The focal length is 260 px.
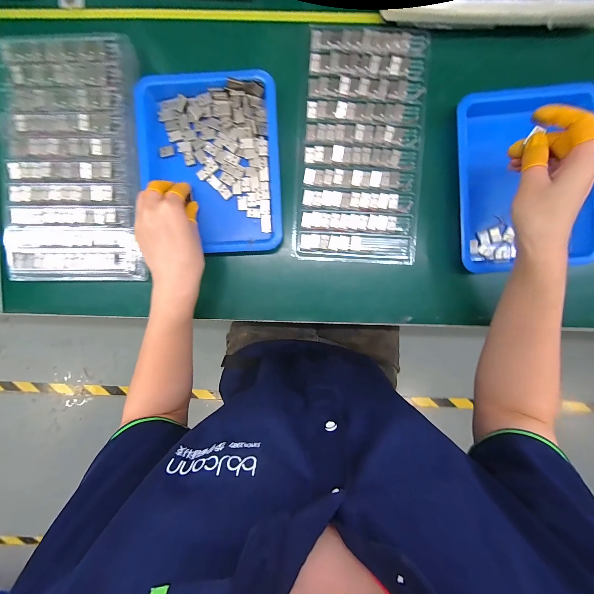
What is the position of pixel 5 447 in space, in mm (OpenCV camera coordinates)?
(-1445, 744, 1266)

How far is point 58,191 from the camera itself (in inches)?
12.59

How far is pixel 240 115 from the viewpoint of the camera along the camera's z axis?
323 mm

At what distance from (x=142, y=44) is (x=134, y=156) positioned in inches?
6.04

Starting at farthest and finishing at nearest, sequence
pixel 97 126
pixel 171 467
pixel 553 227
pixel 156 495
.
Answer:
pixel 97 126 > pixel 553 227 > pixel 171 467 > pixel 156 495

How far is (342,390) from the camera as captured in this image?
11.33 inches

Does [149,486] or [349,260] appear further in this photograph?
[349,260]

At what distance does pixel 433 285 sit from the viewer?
35.3 centimetres

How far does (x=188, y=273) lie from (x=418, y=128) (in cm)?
34.2

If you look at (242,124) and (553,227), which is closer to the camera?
(553,227)

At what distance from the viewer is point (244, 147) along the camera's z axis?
12.99 inches

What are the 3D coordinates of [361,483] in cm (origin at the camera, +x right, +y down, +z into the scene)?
(4.5, 13.1, 18.0)

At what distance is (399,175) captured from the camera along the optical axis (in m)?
0.34

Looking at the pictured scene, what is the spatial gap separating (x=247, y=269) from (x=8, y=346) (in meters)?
1.46

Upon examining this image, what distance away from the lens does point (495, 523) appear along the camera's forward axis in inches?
6.99

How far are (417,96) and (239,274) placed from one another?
32.7 cm

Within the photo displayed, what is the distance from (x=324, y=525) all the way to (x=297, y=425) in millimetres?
78

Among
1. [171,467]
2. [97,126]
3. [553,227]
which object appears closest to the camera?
[171,467]

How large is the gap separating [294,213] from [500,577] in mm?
364

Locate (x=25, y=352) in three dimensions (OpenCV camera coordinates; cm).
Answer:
(-117.7, 23.9, 110.7)

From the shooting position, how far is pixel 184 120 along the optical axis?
1.089 ft

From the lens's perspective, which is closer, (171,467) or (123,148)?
(171,467)

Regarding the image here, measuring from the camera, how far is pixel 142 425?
296mm
